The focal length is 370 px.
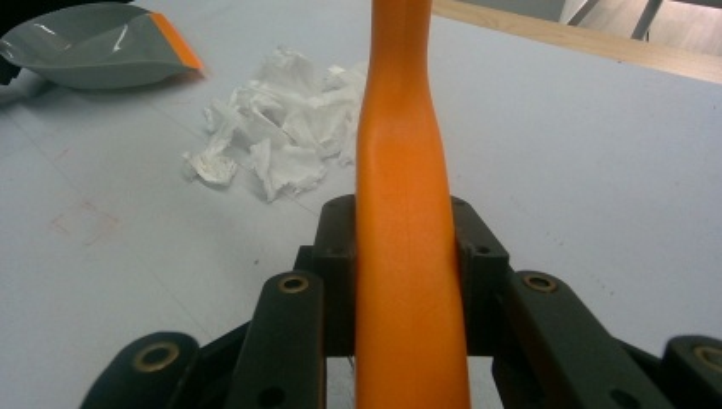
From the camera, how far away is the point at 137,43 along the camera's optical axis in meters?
0.42

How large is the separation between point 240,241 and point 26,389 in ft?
0.40

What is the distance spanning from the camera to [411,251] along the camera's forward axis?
0.266 feet

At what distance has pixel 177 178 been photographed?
273mm

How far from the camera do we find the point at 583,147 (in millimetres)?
265

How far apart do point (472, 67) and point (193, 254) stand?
0.950 ft

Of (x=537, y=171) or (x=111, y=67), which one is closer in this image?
(x=537, y=171)

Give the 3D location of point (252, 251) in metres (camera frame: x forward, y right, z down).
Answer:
(0.224, -0.065, 0.029)

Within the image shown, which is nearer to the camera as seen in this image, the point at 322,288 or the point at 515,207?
the point at 322,288

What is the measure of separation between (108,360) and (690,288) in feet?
0.98

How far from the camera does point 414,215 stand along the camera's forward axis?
0.09 metres

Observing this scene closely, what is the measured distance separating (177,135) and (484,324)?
303 millimetres

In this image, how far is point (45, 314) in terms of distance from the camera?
205 millimetres

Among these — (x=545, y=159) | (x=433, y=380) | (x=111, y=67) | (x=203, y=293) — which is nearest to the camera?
(x=433, y=380)

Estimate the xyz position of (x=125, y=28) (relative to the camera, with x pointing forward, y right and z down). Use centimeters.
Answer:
(44.7, -28.6, -21.4)

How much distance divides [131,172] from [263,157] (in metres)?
0.11

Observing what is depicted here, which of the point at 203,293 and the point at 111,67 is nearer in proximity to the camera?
the point at 203,293

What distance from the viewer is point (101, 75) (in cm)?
33.5

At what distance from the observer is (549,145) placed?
26.9 centimetres

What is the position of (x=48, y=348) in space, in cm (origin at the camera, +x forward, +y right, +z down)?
(19.1, -16.2, 7.5)

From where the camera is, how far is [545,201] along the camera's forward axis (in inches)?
9.22

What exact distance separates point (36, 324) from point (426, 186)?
0.765 feet

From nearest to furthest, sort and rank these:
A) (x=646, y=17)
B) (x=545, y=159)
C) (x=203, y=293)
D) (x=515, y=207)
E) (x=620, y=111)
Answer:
(x=203, y=293)
(x=515, y=207)
(x=545, y=159)
(x=620, y=111)
(x=646, y=17)
